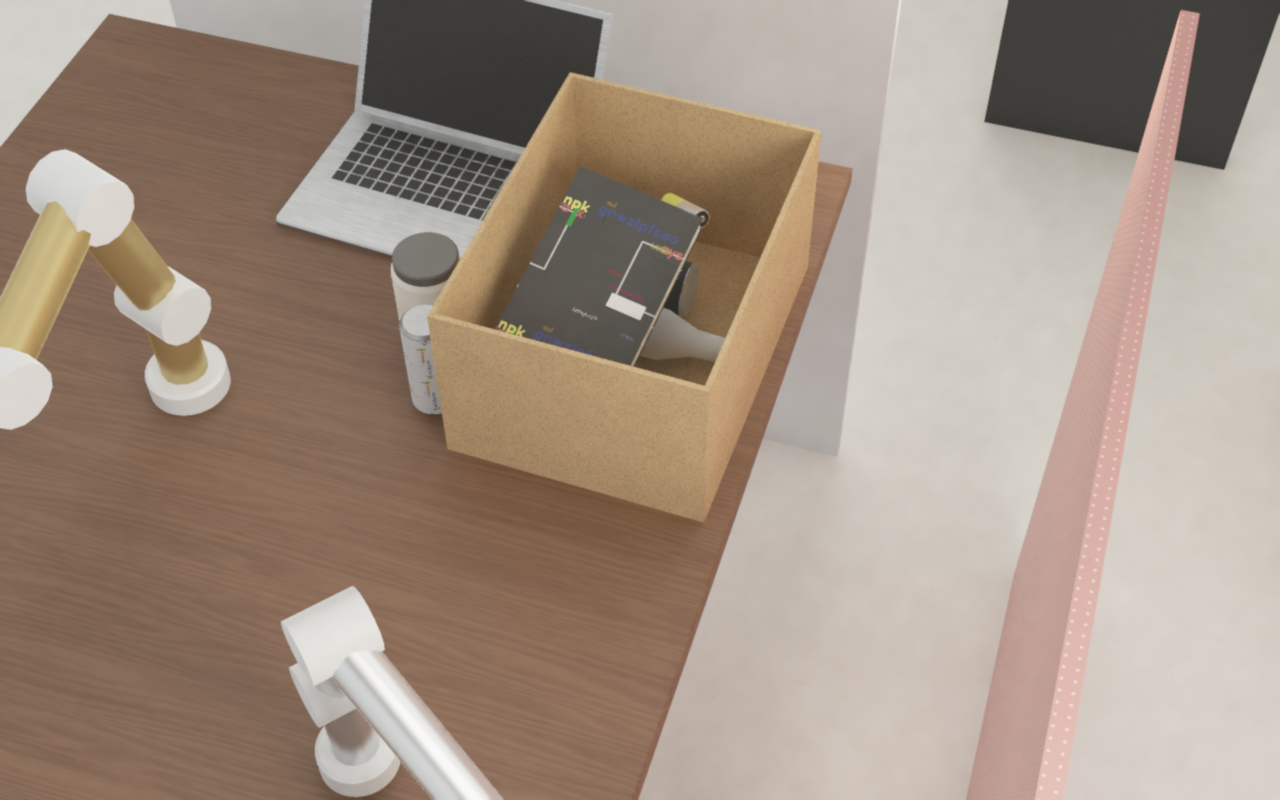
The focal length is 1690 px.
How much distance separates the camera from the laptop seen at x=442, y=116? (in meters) 2.18 meters
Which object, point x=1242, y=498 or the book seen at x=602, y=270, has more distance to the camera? point x=1242, y=498
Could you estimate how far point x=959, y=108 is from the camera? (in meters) 3.43 meters
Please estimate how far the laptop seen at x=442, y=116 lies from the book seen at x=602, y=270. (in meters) 0.47 meters
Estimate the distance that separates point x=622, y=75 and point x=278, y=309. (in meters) 0.65 meters
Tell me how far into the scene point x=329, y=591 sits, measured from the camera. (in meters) 1.76 meters
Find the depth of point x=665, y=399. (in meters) 1.68 meters
